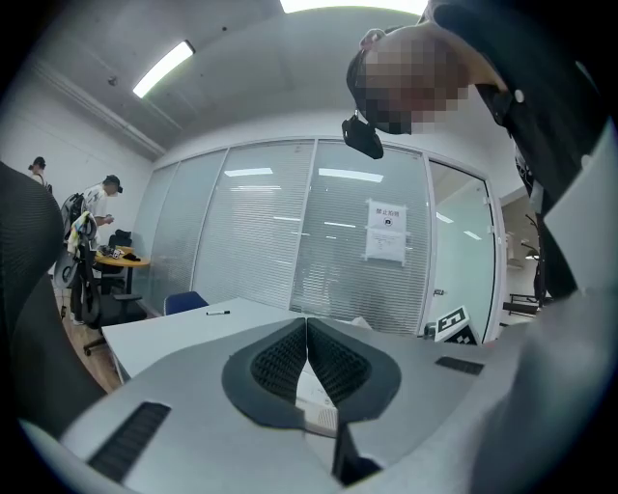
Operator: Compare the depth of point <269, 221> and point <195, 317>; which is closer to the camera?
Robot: point <195, 317>
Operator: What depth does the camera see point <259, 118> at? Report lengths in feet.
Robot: roughly 4.8 ft
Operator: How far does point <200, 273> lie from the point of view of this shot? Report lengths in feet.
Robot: roughly 4.3 ft
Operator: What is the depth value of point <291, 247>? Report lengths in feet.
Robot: roughly 3.8 ft
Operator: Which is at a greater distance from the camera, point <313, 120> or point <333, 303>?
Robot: point <313, 120>
